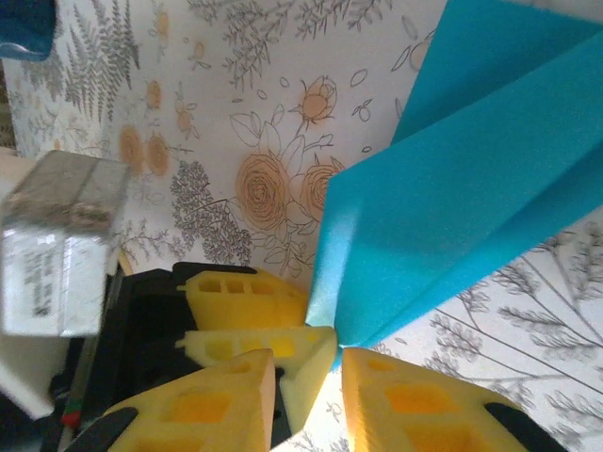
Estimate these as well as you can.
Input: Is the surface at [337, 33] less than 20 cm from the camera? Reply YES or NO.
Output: YES.
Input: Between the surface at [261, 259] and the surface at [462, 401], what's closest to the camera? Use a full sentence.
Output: The nearer to the camera, of the surface at [261, 259] and the surface at [462, 401], is the surface at [462, 401].
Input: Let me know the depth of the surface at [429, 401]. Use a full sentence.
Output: The estimated depth of the surface at [429, 401] from the camera is 7.0 cm.
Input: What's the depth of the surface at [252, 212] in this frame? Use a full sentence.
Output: The estimated depth of the surface at [252, 212] from the camera is 19.6 cm.
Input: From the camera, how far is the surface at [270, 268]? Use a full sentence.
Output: Relative to the camera, the surface at [270, 268] sits at a depth of 19.4 cm.
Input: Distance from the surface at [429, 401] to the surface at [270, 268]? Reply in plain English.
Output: Straight-line distance, the surface at [270, 268] to the surface at [429, 401]: 13.1 cm.
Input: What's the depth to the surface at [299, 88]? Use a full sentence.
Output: The surface at [299, 88] lies at roughly 16.1 cm from the camera.
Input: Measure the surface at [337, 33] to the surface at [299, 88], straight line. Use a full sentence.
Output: The distance from the surface at [337, 33] to the surface at [299, 88] is 2.8 cm.
